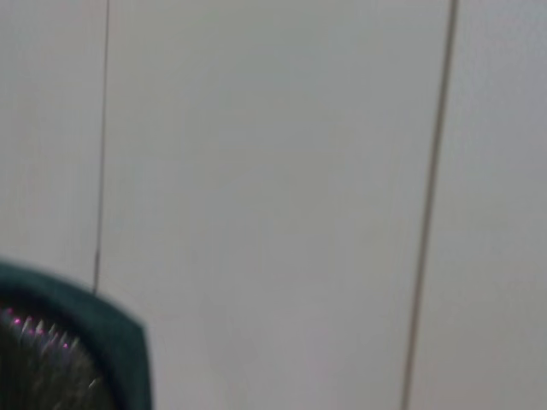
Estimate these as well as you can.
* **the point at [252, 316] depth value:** 425 mm
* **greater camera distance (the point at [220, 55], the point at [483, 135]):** The point at [220, 55]
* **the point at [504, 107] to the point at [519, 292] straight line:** 108 mm
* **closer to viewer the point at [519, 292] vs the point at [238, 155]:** The point at [519, 292]
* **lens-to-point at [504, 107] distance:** 304 mm
